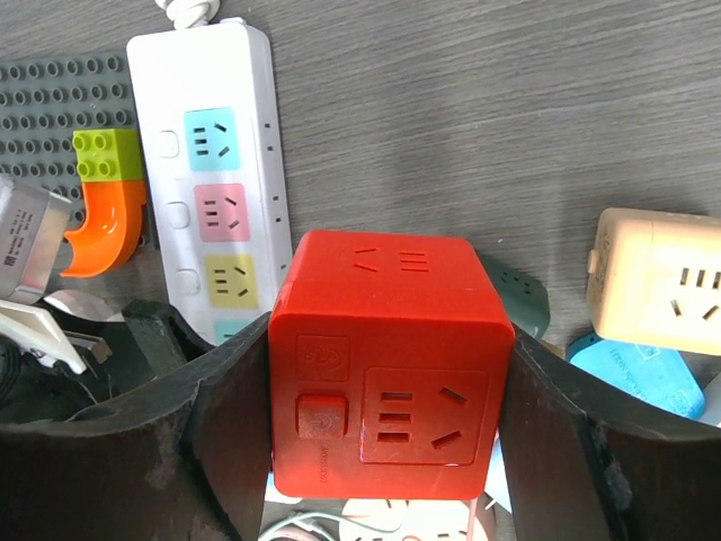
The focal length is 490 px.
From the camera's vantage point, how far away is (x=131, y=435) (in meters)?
0.063

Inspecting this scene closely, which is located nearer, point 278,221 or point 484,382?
point 484,382

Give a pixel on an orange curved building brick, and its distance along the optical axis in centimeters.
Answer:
[106, 231], 33.7 centimeters

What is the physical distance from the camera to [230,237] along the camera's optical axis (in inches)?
11.75

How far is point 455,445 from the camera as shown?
0.403 feet

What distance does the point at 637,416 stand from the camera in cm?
7.1

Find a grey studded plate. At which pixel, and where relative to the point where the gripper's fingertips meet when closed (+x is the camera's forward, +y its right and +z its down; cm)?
[23, 102], offset (19.8, -23.7, -13.2)

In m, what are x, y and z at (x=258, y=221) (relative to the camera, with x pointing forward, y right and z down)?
(0.292, -0.059, -0.029)

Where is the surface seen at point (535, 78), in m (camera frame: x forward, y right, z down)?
(0.250, 0.092, -0.101)

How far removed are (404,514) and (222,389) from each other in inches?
10.12

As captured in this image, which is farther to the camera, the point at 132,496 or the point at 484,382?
the point at 484,382

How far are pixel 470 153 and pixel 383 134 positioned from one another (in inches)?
2.04

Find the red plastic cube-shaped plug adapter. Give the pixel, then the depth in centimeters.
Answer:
[393,293], 12.2 centimeters

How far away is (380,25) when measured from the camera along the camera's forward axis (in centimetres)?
27.0

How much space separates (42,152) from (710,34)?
0.415 metres

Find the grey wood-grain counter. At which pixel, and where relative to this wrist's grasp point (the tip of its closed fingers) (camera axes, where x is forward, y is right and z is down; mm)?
(596, 91), offset (93, 113, -110)

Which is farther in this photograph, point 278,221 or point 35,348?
point 278,221

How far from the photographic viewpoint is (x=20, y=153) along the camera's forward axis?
36.3 cm

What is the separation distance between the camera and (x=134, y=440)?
64 mm

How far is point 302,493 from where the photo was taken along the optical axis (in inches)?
5.15

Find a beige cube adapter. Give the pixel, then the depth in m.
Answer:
(674, 283), 0.199 m

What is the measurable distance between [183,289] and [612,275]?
250 millimetres
